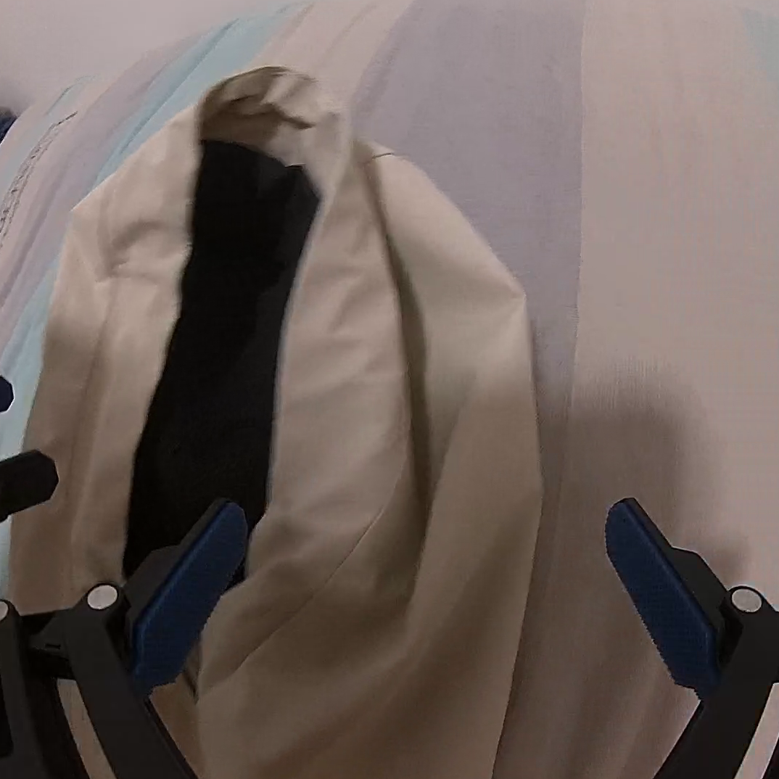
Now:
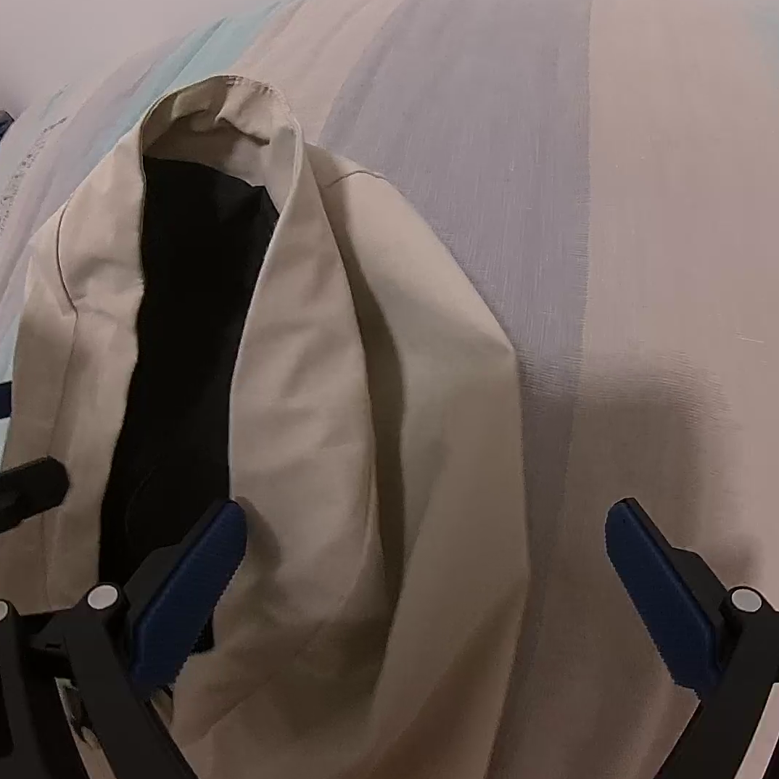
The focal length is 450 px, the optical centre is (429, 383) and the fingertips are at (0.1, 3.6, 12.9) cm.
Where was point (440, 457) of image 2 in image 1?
[462, 394]
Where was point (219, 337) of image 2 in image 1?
[256, 302]
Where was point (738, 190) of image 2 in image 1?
[720, 188]
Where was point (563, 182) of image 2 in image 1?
[561, 175]
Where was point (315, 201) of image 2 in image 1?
[356, 175]
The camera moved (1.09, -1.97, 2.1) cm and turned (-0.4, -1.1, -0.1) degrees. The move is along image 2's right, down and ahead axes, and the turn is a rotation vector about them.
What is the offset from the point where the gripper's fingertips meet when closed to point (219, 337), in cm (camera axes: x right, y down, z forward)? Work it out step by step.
Match in image 1: (256, 302)
Lens distortion: too large to triangulate
Estimated depth ≈ 16.5 cm
Right of the camera ≈ -8.4 cm
Down from the camera ≈ -1.8 cm
From the fingertips = (right, down, depth) - fingertips = (-8.4, -1.8, 16.5) - (0.1, 3.6, 12.9) = (-8.5, -5.4, 3.6) cm
Between the fingers? no
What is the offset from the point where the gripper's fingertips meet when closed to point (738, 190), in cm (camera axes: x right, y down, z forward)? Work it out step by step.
Match in image 1: (720, 188)
Lens distortion: too large to triangulate
Estimated depth ≈ 16.6 cm
Right of the camera ≈ 15.2 cm
Down from the camera ≈ -9.4 cm
From the fingertips = (right, down, depth) - fingertips = (15.2, -9.4, 16.6) - (0.1, 3.6, 12.9) = (15.1, -13.0, 3.7) cm
Between the fingers? no
